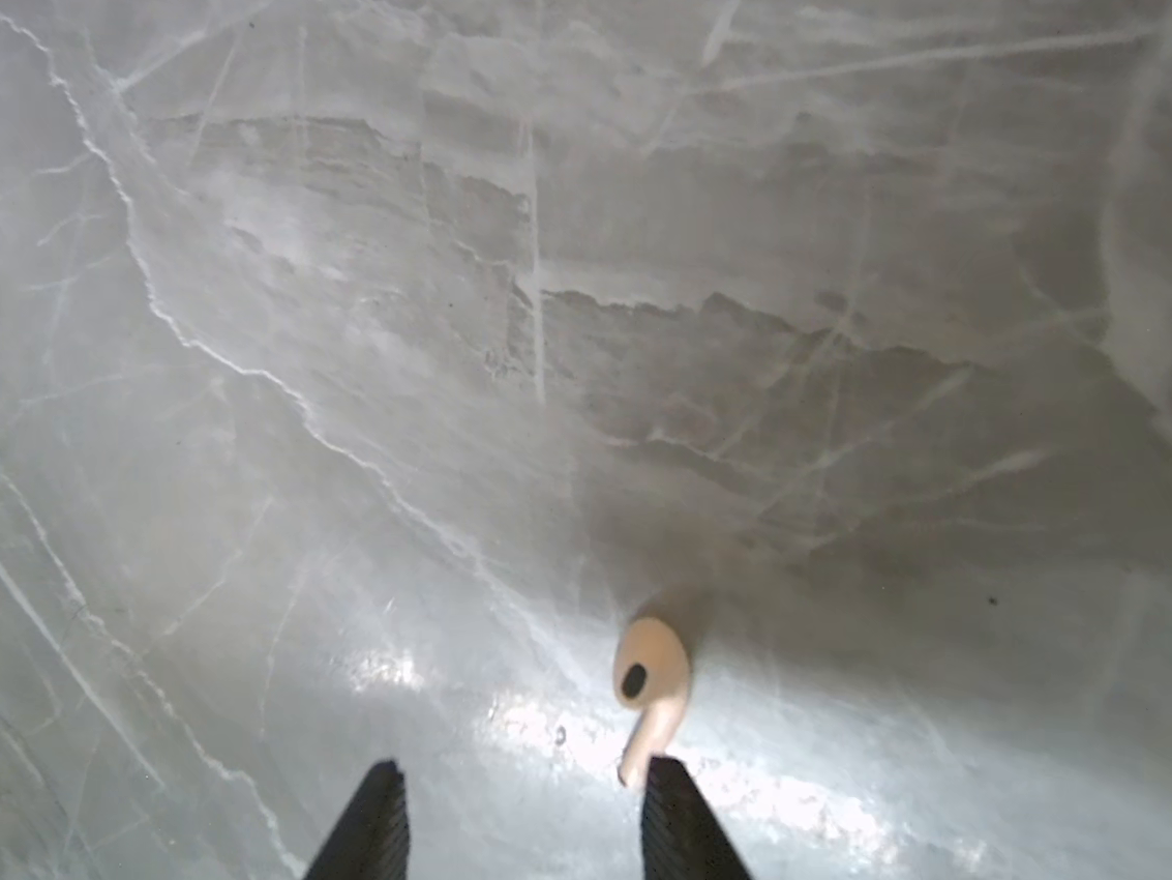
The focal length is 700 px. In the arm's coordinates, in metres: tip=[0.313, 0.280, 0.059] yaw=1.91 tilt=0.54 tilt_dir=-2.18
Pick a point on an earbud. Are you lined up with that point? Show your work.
Earbud: pixel (650, 669)
Where the gripper would land: (593, 667)
Gap right in the picture ≈ 0.012 m
Gap up in the picture ≈ 0.003 m
Picture right, in the arm's axes = (cos(yaw), sin(yaw)) = (cos(1.91), sin(1.91)) = (-0.333, 0.943)
Picture up, in the arm's axes = (-sin(yaw), cos(yaw)) = (-0.943, -0.333)
Move = gap right × picture right + gap up × picture up = 0.012 × (-0.333, 0.943) + 0.003 × (-0.943, -0.333) = (-0.007, 0.010) m
Target = tip + move = (0.313, 0.280) + (-0.007, 0.010) = (0.306, 0.290) m
Length of the move = √((-0.007)² + 0.010²) = 0.012 m
Lined up (within 0.02 m)? 0.012 < 0.02, so yes
